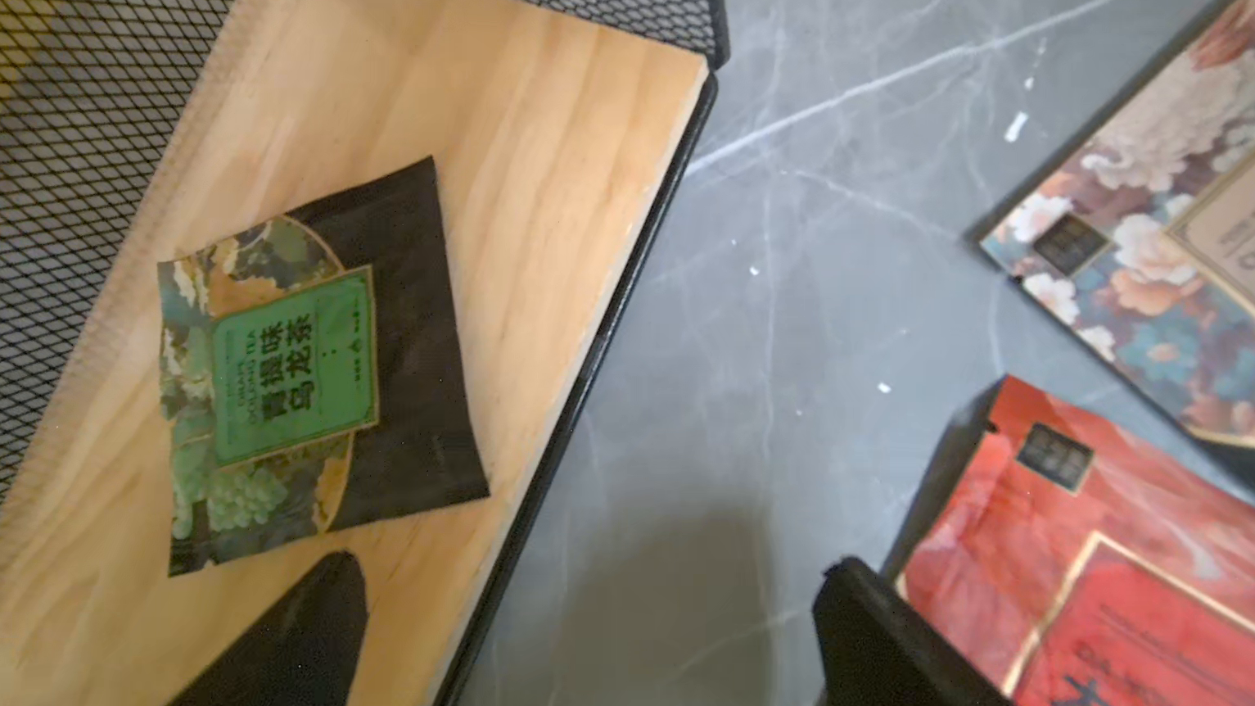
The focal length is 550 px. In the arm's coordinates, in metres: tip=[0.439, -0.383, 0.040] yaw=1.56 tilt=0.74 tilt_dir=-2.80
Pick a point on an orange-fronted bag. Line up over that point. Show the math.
Orange-fronted bag: pixel (1162, 623)
Spot straight below the gripper: (624, 540)
Error right in the image ≈ 0.095 m
Error up in the image ≈ -0.006 m
Image right, in the arm's axes = (cos(yaw), sin(yaw)) = (cos(1.56), sin(1.56)) = (0.011, 1.000)
Image up, in the arm's axes = (-sin(yaw), cos(yaw)) = (-1.000, 0.011)
Move = error right · image right + error up · image up = 0.095 · (0.011, 1.000) + (-0.006) · (-1.000, 0.011) = (0.007, 0.095) m
Target = tip + move = (0.439, -0.383) + (0.007, 0.095) = (0.446, -0.288) m
Distance to move = √(0.007² + 0.095²) = 0.095 m
Lined up already (within 0.02 m)? 0.095 ≥ 0.02, so no
